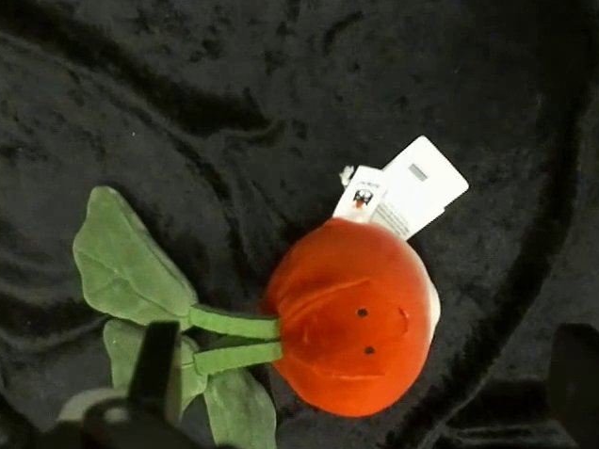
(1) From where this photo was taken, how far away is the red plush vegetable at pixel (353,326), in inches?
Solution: 10.8 inches
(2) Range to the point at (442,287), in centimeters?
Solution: 33.7 centimeters
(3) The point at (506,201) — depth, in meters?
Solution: 0.320 meters
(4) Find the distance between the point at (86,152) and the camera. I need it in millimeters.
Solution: 318 millimeters
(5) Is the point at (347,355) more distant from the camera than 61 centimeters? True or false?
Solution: false
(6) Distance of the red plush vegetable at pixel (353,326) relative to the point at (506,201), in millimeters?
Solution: 98 millimeters
